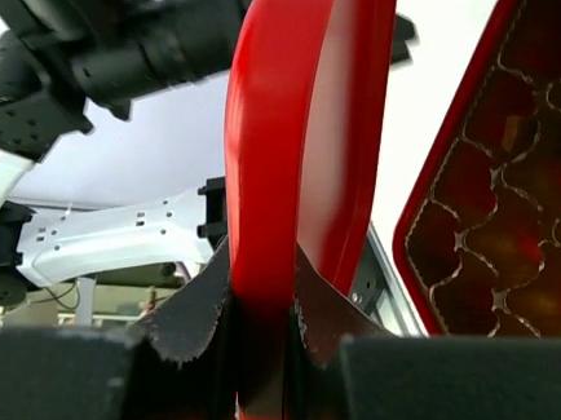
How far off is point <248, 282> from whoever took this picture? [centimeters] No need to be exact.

around 9 cm

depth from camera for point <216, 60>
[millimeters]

around 304 mm

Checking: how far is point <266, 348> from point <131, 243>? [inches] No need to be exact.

around 16 in

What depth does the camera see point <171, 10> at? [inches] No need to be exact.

around 12 in

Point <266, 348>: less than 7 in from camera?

yes

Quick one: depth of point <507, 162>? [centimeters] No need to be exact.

around 26 cm

